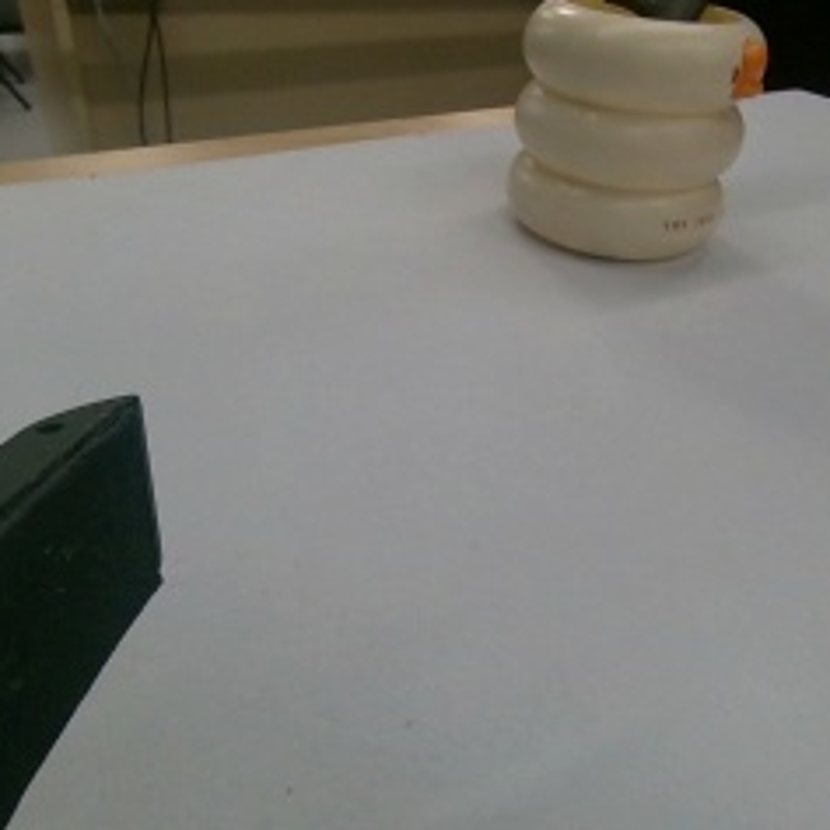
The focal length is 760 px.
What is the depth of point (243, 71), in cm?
147.5
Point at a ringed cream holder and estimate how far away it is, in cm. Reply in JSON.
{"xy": [625, 110], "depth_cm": 30.8}
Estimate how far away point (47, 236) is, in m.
0.328
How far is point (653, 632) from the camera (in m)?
0.180
